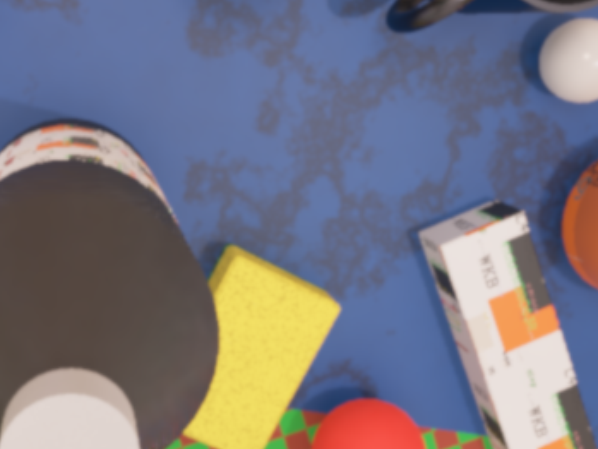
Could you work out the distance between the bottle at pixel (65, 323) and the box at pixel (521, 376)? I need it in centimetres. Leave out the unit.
35.8
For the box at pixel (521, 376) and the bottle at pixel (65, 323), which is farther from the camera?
box
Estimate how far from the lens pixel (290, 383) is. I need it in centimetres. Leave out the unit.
51.6
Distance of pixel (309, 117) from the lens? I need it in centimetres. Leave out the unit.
52.5
